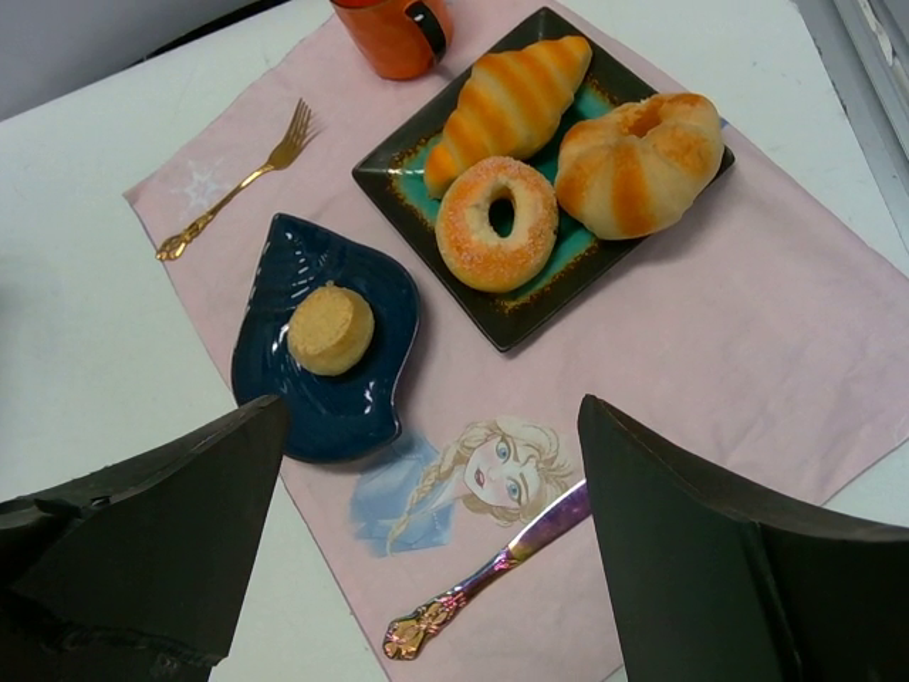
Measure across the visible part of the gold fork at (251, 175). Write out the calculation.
True size ≈ 19.0 cm
Opposite edges: (171, 260), (312, 113)
Apparent size = √((312 - 171)² + (260 - 113)²) = 204 px
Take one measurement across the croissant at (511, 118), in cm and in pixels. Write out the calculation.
True size ≈ 7.5 cm
Opposite edges: (460, 93), (552, 139)
Apparent size = √((552 - 460)² + (139 - 93)²) = 103 px
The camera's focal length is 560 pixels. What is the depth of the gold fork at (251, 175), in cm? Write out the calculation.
Distance from the camera = focal length × true size / apparent size = 560 × 19.0 / 204 = 52.2 cm
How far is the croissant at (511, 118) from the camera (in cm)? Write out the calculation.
Distance from the camera = focal length × true size / apparent size = 560 × 7.5 / 103 = 40.8 cm
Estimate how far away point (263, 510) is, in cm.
13.4
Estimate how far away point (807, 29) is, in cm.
40.1
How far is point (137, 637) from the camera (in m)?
0.08
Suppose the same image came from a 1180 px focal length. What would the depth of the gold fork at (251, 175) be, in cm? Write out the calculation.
Distance from the camera = focal length × true size / apparent size = 1180 × 19.0 / 204 = 109.9 cm
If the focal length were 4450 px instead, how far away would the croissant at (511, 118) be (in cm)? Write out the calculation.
Distance from the camera = focal length × true size / apparent size = 4450 × 7.5 / 103 = 324.0 cm
